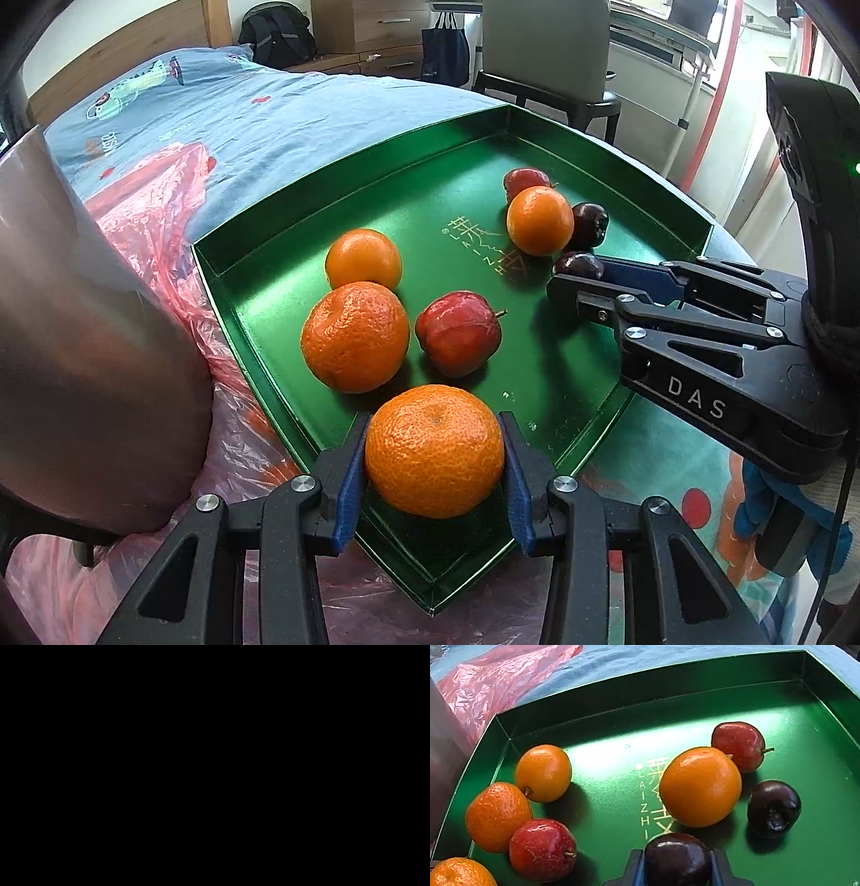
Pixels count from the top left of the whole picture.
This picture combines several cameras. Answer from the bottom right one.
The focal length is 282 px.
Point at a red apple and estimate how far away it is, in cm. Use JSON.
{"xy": [737, 746], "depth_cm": 15.6}
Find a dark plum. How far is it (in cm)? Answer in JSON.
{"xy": [678, 862], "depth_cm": 10.9}
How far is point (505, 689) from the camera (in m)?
0.28
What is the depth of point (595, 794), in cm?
17.8
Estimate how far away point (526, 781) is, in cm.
15.9
